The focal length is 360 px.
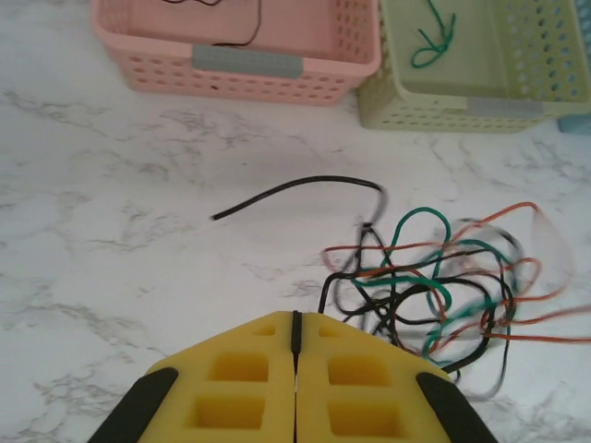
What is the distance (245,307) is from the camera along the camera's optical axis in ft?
1.00

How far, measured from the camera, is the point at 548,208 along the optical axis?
1.311 ft

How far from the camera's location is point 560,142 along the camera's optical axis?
422 mm

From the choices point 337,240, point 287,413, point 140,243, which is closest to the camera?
point 287,413

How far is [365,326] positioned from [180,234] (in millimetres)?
182

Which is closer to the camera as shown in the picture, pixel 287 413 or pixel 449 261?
pixel 287 413

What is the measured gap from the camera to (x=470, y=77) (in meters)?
0.40

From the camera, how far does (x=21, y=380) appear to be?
0.26m

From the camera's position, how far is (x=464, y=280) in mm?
358

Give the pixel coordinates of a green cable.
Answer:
(444,46)

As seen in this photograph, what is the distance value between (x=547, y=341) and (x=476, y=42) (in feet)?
1.11

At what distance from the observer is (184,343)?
11.37 inches

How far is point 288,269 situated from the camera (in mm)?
320

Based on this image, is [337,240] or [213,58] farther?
[337,240]

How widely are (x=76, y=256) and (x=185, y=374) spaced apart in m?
0.27

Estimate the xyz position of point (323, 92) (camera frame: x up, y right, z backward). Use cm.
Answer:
(11.5, 2.7, -32.2)

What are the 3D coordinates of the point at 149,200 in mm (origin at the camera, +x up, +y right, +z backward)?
(17, -122, -303)

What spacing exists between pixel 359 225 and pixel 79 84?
0.911ft
